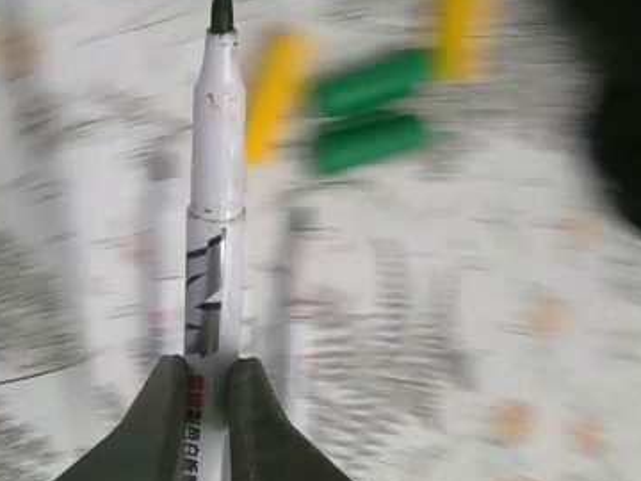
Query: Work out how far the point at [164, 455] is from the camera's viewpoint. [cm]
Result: 9 cm
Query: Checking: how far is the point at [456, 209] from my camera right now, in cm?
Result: 27 cm
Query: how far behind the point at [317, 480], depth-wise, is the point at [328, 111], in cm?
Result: 15 cm
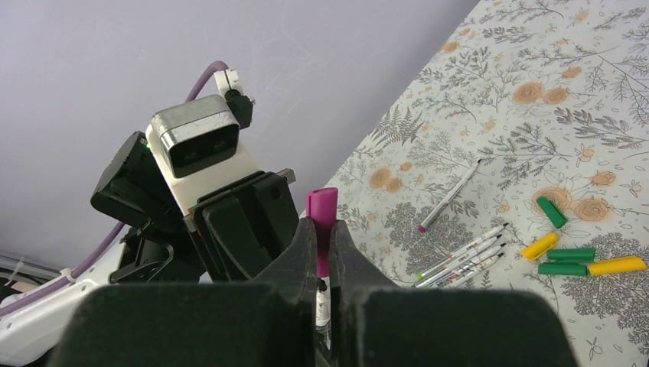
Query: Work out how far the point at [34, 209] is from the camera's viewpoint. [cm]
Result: 57 cm
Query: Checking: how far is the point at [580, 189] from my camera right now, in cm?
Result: 37 cm
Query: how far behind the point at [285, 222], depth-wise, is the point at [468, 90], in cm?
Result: 35 cm
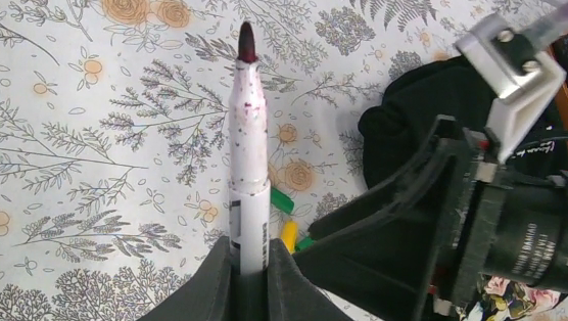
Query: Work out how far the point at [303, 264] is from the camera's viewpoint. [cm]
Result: 26 cm
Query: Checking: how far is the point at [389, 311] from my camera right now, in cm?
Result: 24 cm
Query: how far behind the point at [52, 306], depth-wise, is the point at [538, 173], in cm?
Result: 22 cm
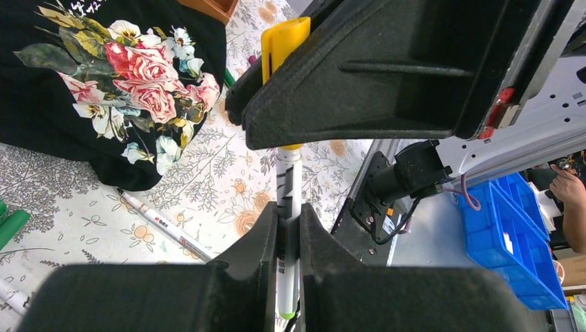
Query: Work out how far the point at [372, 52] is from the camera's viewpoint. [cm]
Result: 10 cm
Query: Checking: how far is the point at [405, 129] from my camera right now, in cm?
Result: 11 cm
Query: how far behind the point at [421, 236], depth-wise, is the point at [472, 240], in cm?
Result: 10 cm
